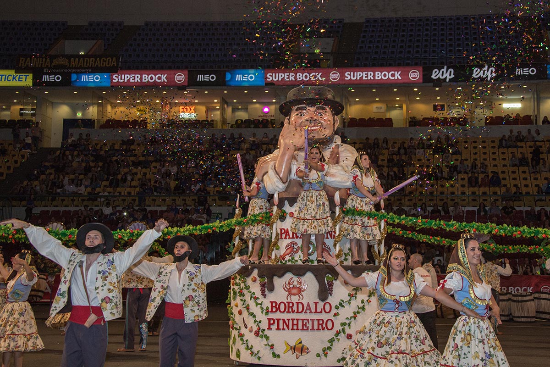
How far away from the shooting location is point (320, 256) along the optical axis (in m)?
8.19

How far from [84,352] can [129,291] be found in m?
5.15

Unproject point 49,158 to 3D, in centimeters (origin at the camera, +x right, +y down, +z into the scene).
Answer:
(-912, -103, 2528)

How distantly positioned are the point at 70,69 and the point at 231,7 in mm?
8604

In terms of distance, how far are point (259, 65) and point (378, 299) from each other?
21504mm

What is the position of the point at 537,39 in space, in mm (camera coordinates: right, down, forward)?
(9916, -5421, 23594)

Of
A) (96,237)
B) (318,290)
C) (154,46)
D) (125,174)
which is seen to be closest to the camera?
(96,237)

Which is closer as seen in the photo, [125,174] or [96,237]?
[96,237]

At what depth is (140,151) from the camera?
24.2 metres

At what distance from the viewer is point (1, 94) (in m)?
29.0

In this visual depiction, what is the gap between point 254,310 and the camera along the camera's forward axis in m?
8.34

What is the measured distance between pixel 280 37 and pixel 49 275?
8.72 metres

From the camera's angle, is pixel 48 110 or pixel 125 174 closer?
pixel 125 174

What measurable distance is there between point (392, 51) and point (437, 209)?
1124 cm

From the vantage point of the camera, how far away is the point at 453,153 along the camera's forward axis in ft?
73.7

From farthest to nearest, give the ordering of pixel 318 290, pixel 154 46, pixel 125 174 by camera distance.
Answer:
1. pixel 154 46
2. pixel 125 174
3. pixel 318 290

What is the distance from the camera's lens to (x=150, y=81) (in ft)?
84.4

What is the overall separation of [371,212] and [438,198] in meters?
11.4

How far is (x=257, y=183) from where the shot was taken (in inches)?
356

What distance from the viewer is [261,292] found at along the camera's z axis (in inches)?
328

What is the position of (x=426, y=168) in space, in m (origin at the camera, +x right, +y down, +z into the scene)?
(5.09, -0.50, 21.00)

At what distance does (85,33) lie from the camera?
3097 centimetres

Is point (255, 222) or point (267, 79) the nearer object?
point (255, 222)
